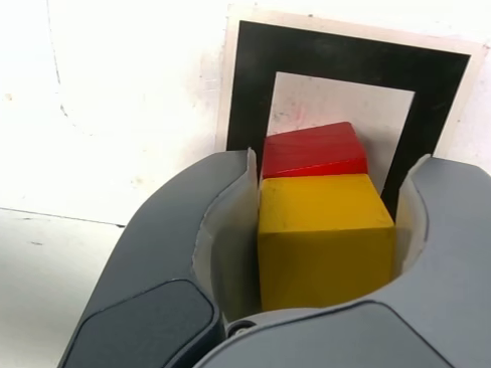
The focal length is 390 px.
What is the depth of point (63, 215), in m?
0.210
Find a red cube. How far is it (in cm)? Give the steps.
Location: (330, 149)
Opposite edges: (263, 152), (362, 147)
Size in the image = √((362 - 263)² + (152 - 147)²) = 99 px
Actual size ≈ 4.0 cm
Distance from the camera = focal length × actual size / size in the image = 390 × 4.0 / 99 = 15.8 cm
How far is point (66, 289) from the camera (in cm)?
23.6
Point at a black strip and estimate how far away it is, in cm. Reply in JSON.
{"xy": [270, 49], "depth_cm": 16.5}
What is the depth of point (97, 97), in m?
0.178
